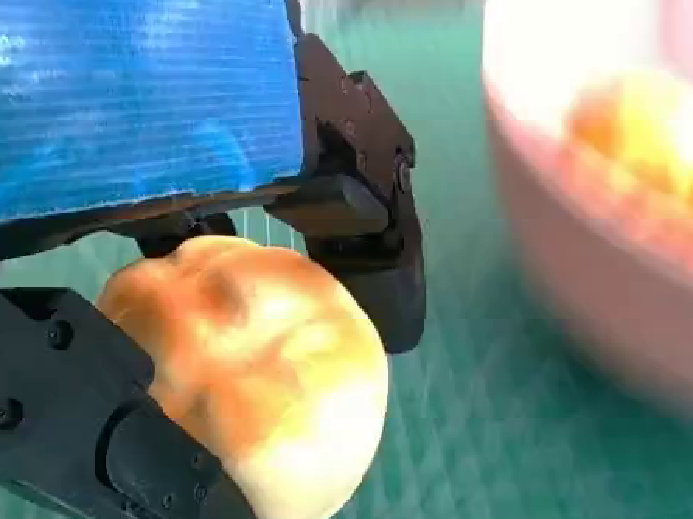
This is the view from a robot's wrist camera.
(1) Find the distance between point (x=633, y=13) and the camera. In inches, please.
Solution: Approx. 10.4 inches
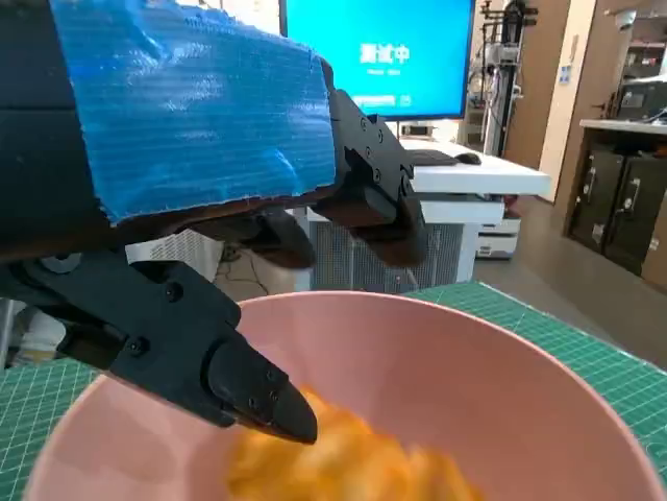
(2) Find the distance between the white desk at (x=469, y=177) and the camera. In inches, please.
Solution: Approx. 39.4 inches
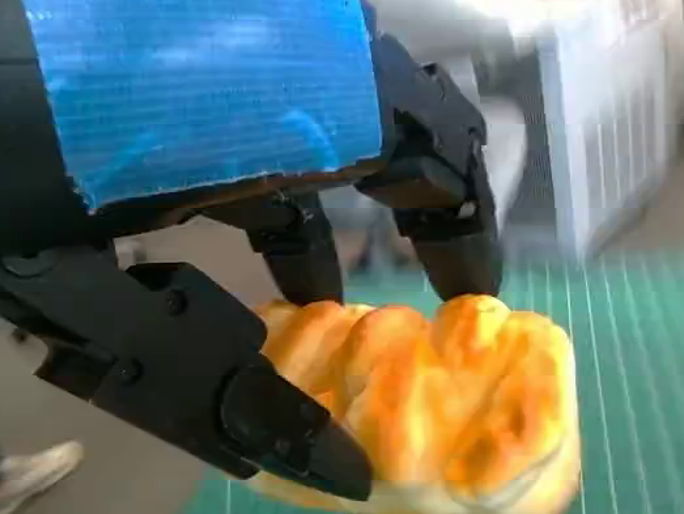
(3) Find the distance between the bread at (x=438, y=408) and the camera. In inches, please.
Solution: Approx. 3.8 inches
